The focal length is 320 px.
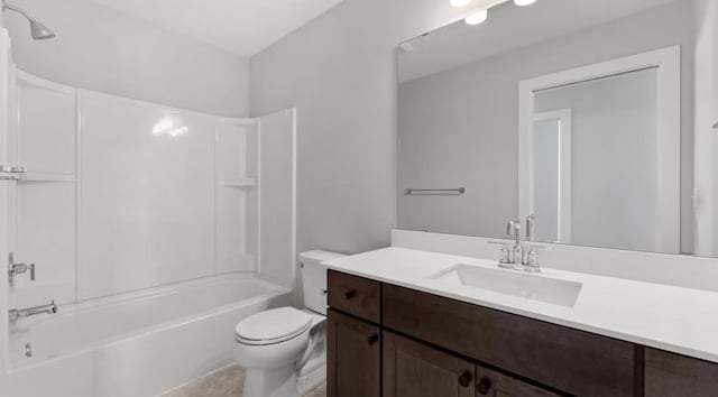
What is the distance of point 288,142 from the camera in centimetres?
254

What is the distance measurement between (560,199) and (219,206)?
8.41 feet

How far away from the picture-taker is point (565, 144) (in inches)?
50.8

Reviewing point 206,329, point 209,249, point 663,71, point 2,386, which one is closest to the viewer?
point 663,71

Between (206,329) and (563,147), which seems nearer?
(563,147)

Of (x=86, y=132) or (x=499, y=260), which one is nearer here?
(x=499, y=260)

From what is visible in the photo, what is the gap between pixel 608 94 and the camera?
1.19 meters

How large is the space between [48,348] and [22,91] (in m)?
1.50

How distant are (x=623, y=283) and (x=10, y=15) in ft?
11.1

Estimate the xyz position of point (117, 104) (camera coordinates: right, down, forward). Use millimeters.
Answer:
(-1709, -662, 2244)

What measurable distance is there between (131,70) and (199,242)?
142 cm

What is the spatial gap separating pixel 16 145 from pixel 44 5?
0.97 metres

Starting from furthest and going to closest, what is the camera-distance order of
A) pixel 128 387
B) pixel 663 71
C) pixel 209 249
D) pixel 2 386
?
pixel 209 249, pixel 128 387, pixel 2 386, pixel 663 71

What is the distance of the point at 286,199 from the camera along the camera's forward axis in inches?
101

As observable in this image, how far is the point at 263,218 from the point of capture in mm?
2801

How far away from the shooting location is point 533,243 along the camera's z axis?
135 cm

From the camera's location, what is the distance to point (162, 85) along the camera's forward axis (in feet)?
8.38

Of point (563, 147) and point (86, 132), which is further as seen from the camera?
point (86, 132)

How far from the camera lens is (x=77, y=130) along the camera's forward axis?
2.08 metres

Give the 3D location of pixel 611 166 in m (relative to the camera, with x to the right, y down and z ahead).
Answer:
(0.94, -0.12, 1.18)

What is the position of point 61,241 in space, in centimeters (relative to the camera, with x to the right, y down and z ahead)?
(-190, 28, 202)

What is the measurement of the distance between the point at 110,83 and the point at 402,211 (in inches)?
89.8

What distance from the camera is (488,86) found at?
1502 millimetres
